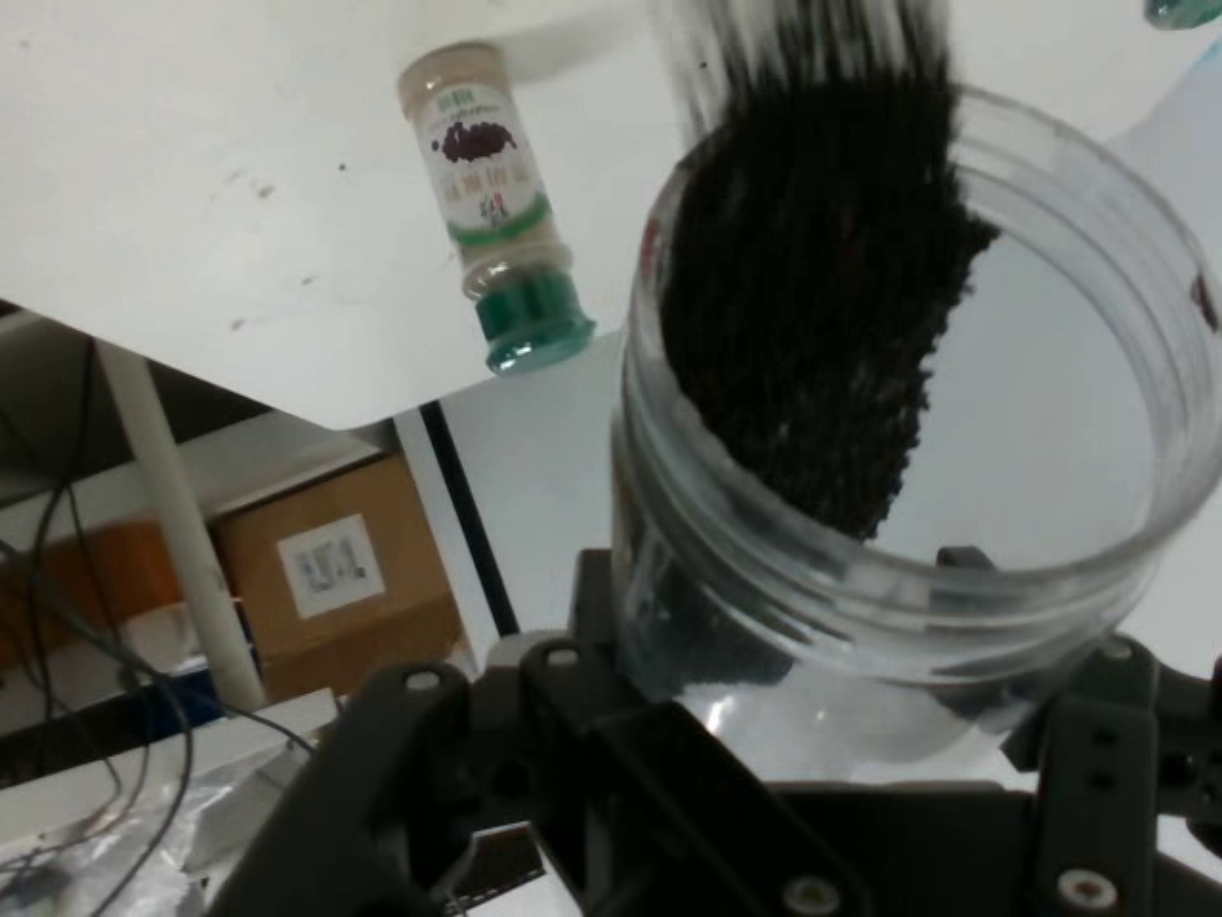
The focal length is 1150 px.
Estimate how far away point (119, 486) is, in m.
1.201
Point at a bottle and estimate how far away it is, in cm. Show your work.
Pixel: (461, 109)
Edges: (443, 48), (548, 364)
Apparent size = √((548 - 443)² + (364 - 48)²) = 333 px
Actual size ≈ 10.6 cm
Depth = focal length × actual size / apparent size = 1150 × 10.6 / 333 = 36.6 cm
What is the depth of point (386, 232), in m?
0.501
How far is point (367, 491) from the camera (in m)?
1.271
